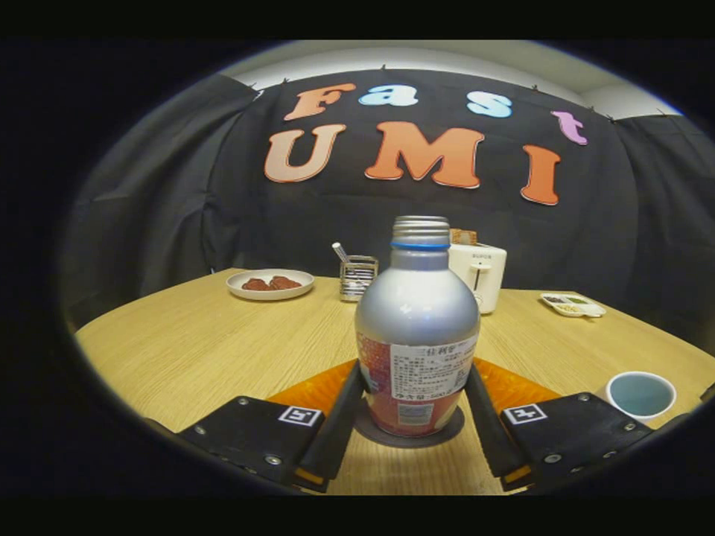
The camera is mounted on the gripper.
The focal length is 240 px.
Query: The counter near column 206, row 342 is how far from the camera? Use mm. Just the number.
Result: 304
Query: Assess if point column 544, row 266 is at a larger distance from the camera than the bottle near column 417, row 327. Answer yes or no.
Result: yes
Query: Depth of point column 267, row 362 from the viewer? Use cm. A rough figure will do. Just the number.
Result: 28
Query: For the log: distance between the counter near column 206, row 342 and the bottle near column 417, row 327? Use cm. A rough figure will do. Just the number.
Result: 35
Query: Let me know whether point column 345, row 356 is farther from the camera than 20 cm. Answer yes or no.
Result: yes
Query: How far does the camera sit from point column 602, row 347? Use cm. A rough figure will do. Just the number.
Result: 24
